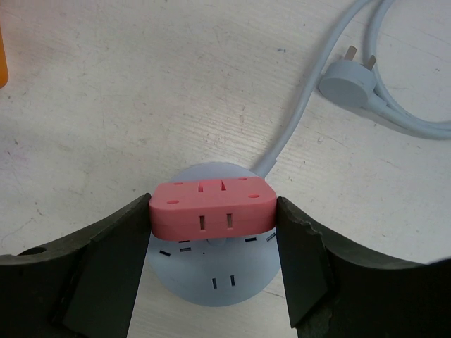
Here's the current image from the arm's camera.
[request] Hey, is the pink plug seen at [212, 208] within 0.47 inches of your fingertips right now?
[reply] No
